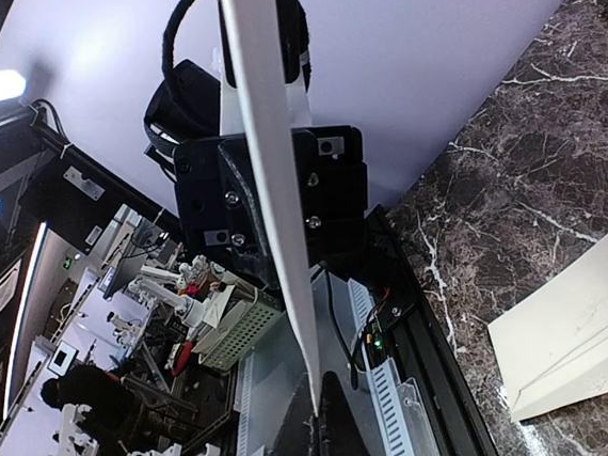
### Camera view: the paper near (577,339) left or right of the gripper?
Right

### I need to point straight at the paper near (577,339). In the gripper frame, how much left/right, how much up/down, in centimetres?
Right: 23.5cm / down: 13.7cm

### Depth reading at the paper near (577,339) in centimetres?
25.7cm

